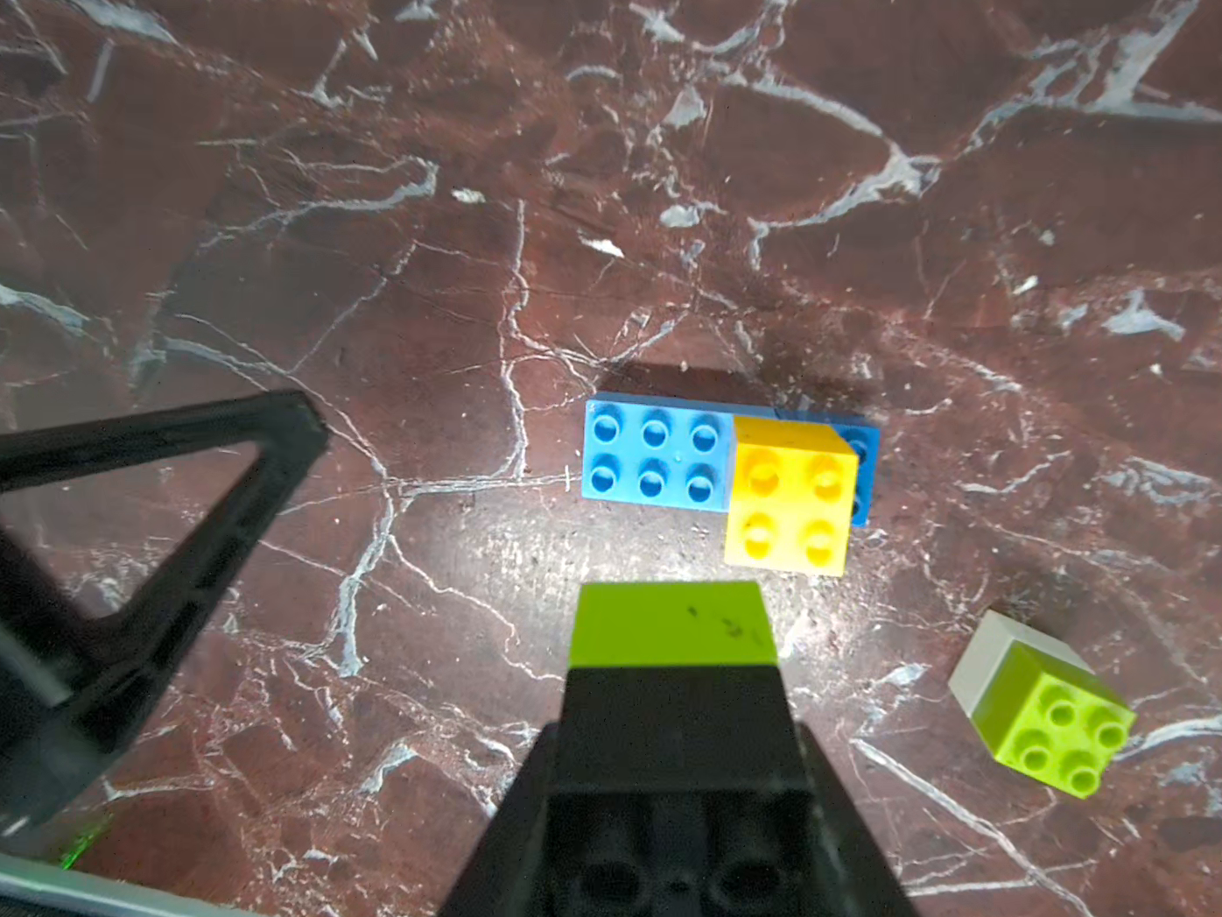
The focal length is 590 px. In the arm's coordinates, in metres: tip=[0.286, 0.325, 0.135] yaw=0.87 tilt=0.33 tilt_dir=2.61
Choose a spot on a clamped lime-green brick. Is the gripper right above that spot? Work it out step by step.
Clamped lime-green brick: pixel (673, 626)
Going straight down, the gripper lands at: (677, 752)
Offset right in the picture ≈ -0.001 m
Offset up in the picture ≈ 0.019 m
Picture right, in the arm's axes = (cos(yaw), sin(yaw)) = (cos(0.87), sin(0.87)) = (0.645, 0.764)
Picture up, in the arm's axes = (-sin(yaw), cos(yaw)) = (-0.764, 0.645)
Move = offset right * picture right + offset up * picture up = -0.001 * (0.645, 0.764) + 0.019 * (-0.764, 0.645) = (-0.015, 0.011) m
Target = tip + move = (0.286, 0.325) + (-0.015, 0.011) = (0.271, 0.336) m
Length of the move = sqrt((-0.015)^2 + 0.011^2) = 0.019 m
Lined up (within 0.02 m)? 0.019 < 0.02, so yes
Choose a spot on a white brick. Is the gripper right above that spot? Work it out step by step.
White brick: pixel (978, 666)
Going straight down, the gripper lands at: (677, 752)
Offset right in the picture ≈ 0.102 m
Offset up in the picture ≈ -0.048 m (measured in the arm's xy plane; from this camera angle, the point appears above the landing spot)
Picture right, in the arm's axes = (cos(yaw), sin(yaw)) = (cos(0.87), sin(0.87)) = (0.645, 0.764)
Picture up, in the arm's axes = (-sin(yaw), cos(yaw)) = (-0.764, 0.645)
Move = offset right * picture right + offset up * picture up = 0.102 * (0.645, 0.764) + (-0.048) * (-0.764, 0.645) = (0.102, 0.047) m
Target = tip + move = (0.286, 0.325) + (0.102, 0.047) = (0.388, 0.372) m
Length of the move = sqrt(0.102^2 + 0.047^2) = 0.112 m
Lined up (within 0.02 m)? 0.112 >= 0.02, so no
